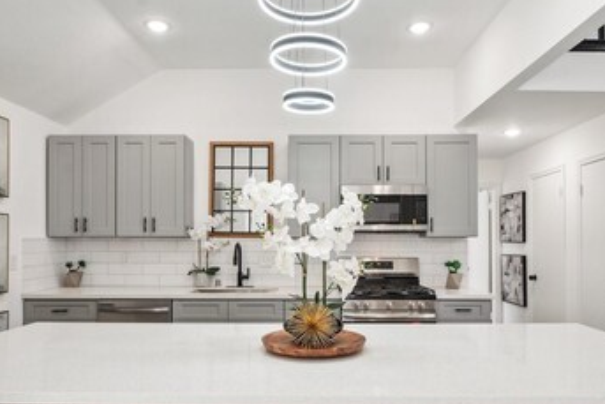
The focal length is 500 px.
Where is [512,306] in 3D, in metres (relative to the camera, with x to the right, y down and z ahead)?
(2.59, 1.29, 6.03)

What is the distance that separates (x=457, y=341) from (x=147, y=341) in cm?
118

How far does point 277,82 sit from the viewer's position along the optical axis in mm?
4748

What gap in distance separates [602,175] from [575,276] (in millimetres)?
953

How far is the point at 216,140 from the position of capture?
4674 mm

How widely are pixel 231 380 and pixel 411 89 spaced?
3.83 meters

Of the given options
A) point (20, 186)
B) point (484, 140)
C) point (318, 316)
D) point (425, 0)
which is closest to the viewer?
point (318, 316)

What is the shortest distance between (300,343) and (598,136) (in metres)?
3.55

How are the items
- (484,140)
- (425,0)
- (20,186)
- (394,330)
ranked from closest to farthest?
(394,330) → (425,0) → (20,186) → (484,140)

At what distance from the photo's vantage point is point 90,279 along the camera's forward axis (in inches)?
181

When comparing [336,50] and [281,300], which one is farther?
[281,300]

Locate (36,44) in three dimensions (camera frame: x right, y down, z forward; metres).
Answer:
(-1.79, -1.05, 3.43)

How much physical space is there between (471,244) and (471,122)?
4.17 metres

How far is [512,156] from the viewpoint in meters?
6.12

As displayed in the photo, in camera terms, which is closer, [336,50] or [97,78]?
[336,50]

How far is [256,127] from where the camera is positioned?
4693 mm

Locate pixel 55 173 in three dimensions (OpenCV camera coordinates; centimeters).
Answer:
(-214, -23, 435)

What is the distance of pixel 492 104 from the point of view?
12.5 feet

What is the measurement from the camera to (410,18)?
3.62 m

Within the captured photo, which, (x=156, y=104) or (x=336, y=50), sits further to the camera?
(x=156, y=104)

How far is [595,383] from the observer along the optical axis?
131cm

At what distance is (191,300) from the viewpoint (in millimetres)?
3931

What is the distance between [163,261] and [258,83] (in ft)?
6.19
